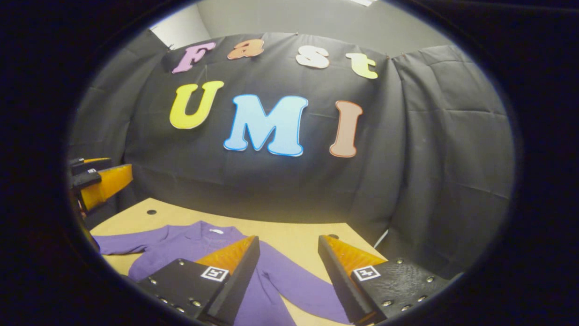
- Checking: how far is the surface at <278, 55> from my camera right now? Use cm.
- 65.0 centimeters
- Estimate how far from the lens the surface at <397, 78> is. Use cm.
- 64.4 centimeters
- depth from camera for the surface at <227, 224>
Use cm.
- 55.7 centimeters
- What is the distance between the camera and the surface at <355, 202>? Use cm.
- 70.8 centimeters
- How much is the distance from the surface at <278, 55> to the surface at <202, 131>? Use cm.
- 63.5 centimeters
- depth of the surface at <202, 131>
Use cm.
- 63.3 centimeters
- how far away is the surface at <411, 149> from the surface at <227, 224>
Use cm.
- 98.3 centimeters
